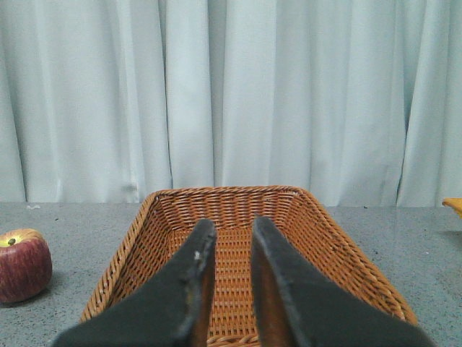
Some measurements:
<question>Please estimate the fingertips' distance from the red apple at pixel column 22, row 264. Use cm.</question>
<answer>33.3 cm</answer>
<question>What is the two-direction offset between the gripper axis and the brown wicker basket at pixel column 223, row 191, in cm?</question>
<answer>Left: 0.7 cm and down: 16.7 cm</answer>
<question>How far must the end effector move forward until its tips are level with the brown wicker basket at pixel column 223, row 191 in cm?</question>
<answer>39.6 cm</answer>
